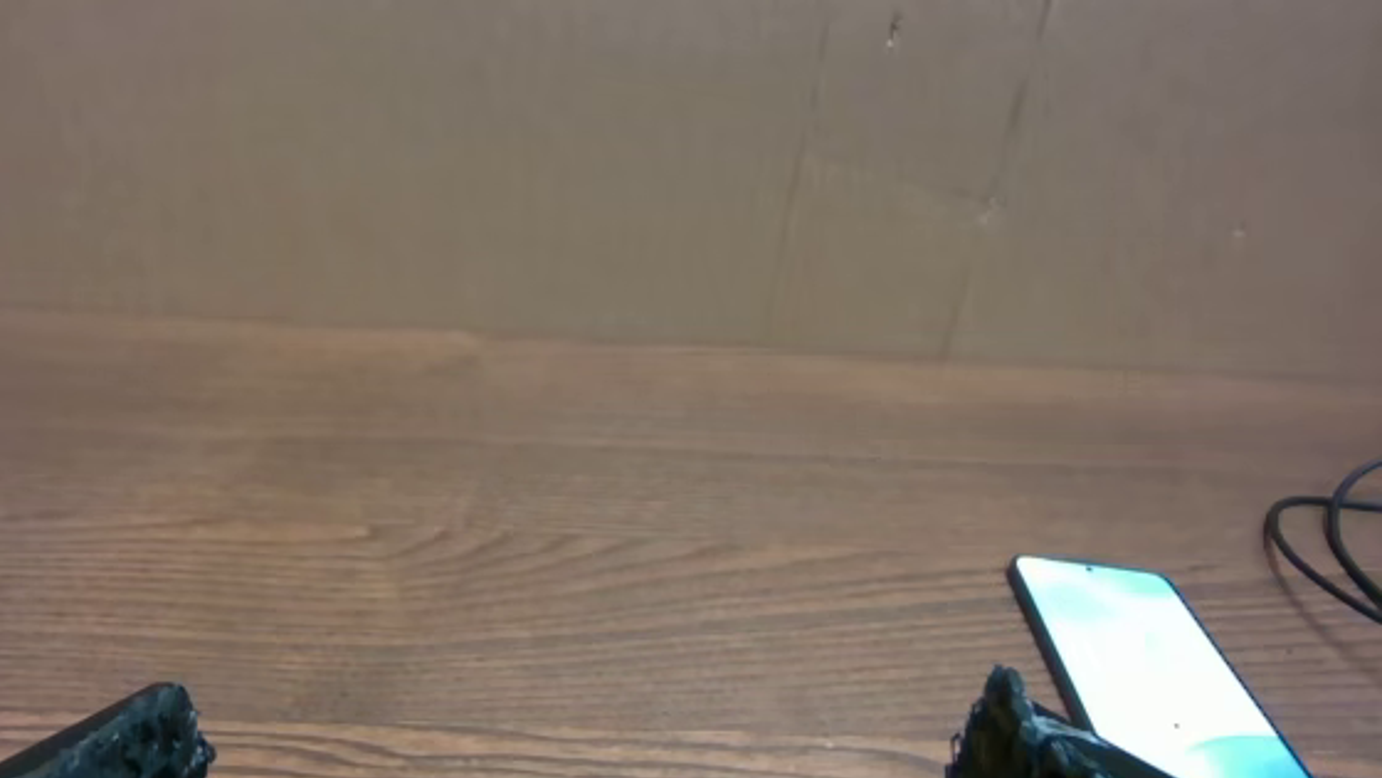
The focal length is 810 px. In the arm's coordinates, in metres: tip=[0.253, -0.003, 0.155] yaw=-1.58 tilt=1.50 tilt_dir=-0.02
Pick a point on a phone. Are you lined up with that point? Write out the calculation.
Phone: at (1153, 690)
Going straight down, the gripper lands: below the picture
Error right in the picture: about 0.243 m
Error up in the picture: about 0.167 m
Picture right, in the arm's axes = (cos(yaw), sin(yaw)) = (cos(-1.58), sin(-1.58)) = (-0.009, -1.000)
Picture up, in the arm's axes = (-sin(yaw), cos(yaw)) = (1.000, -0.009)
Move = error right * picture right + error up * picture up = 0.243 * (-0.009, -1.000) + 0.167 * (1.000, -0.009) = (0.165, -0.245) m
New position = tip + move = (0.253, -0.003) + (0.165, -0.245) = (0.418, -0.248) m
Length of the move = sqrt(0.165^2 + (-0.245)^2) = 0.295 m
Lined up (within 0.02 m)? 0.295 >= 0.02, so no
